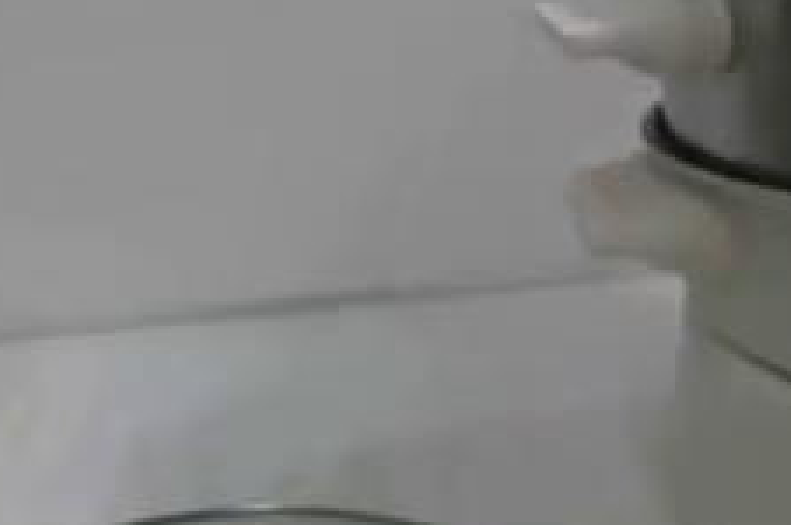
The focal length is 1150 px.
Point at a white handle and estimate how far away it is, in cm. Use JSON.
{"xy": [642, 218], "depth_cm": 35.1}
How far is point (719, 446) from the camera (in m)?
0.367
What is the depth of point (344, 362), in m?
0.618
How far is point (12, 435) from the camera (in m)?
0.584
